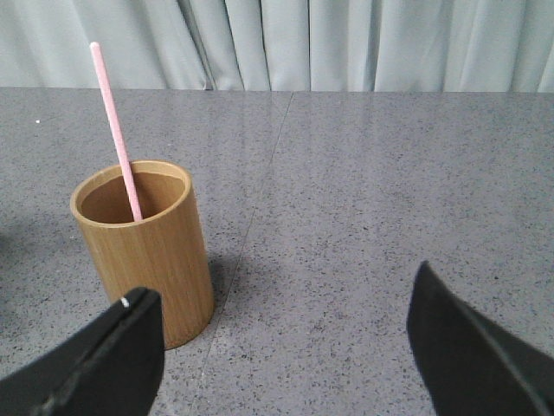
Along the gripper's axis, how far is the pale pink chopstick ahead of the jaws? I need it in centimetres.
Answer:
22.6 centimeters forward.
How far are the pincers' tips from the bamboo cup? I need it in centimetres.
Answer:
18.8 centimeters away.
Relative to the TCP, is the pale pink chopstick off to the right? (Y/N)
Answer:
N
